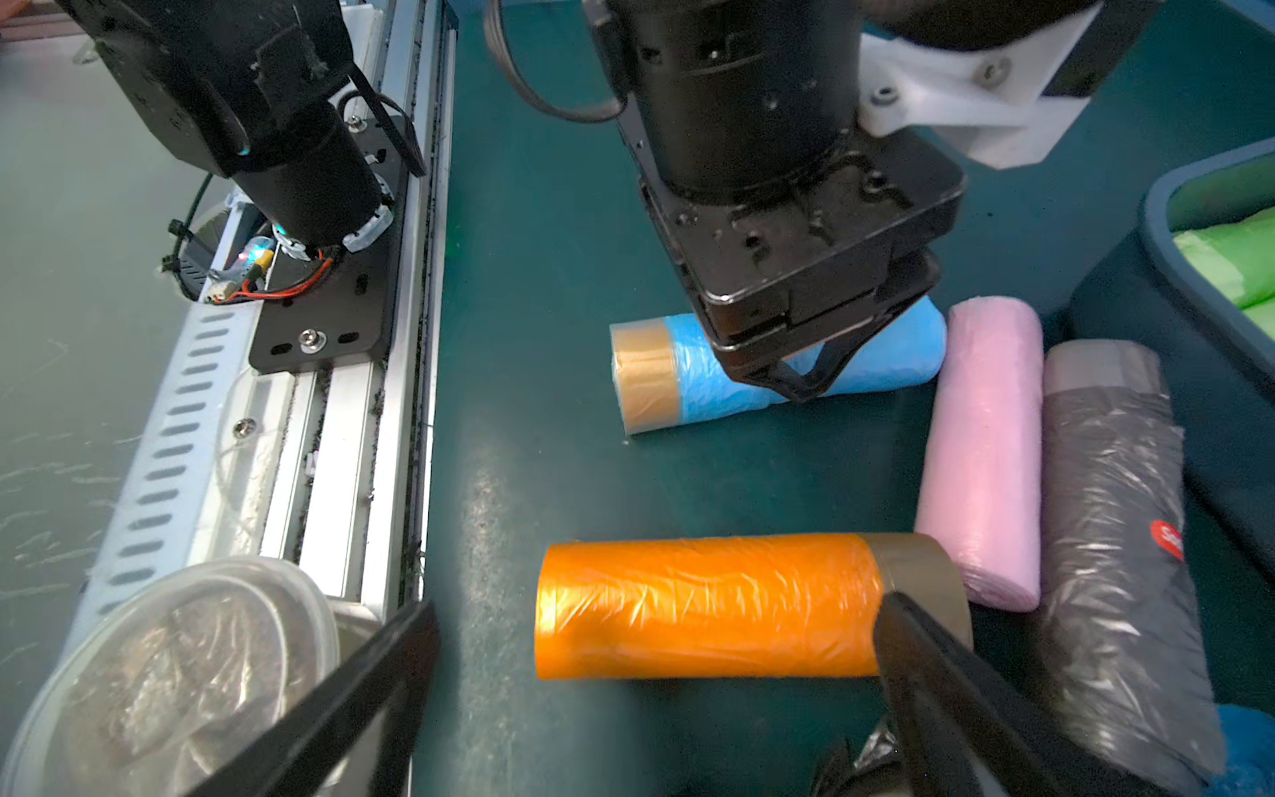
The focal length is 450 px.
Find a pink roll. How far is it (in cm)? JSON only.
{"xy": [981, 442], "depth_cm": 19.0}
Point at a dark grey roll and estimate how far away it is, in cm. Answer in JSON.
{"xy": [1117, 523], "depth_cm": 16.7}
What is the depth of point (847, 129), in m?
0.109
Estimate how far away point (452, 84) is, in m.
0.391
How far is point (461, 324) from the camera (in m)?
0.270
